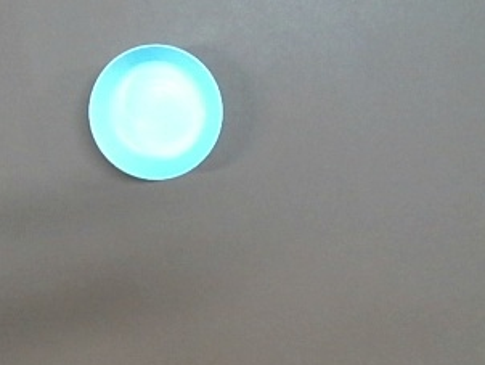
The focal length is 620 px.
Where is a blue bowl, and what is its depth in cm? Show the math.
Location: (156, 111)
Endpoints: (87, 113), (224, 113)
Size in pixels = 224 - 87 = 137 px
Physical size ≈ 12.4 cm
Depth = focal length · physical size / size in pixels = 620 · 12.4 / 137 = 56.1 cm
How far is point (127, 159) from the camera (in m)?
0.584
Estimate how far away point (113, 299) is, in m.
0.639
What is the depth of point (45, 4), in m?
0.579
